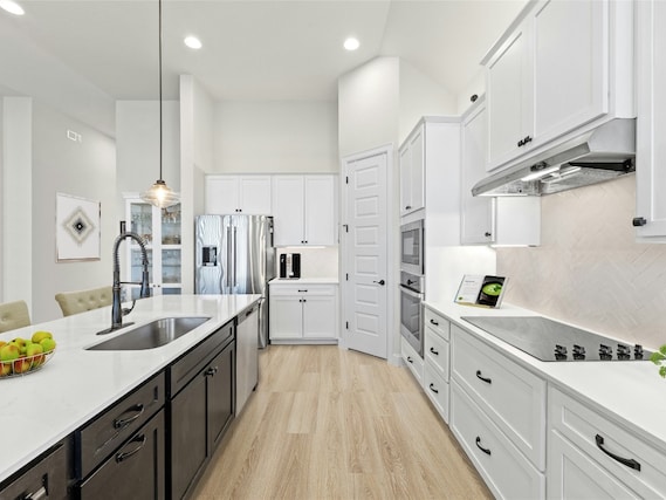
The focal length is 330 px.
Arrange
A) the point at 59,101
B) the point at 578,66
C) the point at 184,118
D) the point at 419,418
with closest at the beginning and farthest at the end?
the point at 578,66 < the point at 419,418 < the point at 184,118 < the point at 59,101

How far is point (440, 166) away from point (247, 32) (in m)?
2.45

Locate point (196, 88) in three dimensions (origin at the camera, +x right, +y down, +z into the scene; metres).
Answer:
(-1.80, -2.13, 4.32)

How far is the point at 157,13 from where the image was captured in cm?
312

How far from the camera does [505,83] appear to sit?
1.88m

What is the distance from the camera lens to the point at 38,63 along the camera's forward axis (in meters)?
3.90

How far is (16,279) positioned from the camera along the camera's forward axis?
461cm

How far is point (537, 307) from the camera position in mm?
2266

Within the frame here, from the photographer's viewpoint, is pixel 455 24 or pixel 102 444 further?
pixel 455 24

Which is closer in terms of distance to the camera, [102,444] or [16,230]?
[102,444]

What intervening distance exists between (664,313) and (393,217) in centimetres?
253

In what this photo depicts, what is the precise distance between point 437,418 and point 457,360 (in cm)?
77

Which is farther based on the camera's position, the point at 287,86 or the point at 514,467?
the point at 287,86

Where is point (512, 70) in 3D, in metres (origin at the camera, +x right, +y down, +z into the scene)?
(1.00, -1.00, 1.81)

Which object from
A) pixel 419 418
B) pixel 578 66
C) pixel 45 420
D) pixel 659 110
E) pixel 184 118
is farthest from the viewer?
pixel 184 118

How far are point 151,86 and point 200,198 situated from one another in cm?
167

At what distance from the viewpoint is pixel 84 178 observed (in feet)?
19.4

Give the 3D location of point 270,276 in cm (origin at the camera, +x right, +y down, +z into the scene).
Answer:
(-86, 37, 456)

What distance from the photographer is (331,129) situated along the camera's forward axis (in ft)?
16.6

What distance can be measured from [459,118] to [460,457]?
101 inches

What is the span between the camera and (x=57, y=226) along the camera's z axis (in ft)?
17.3

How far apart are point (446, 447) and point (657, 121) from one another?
6.87 feet

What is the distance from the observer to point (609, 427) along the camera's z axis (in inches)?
37.4
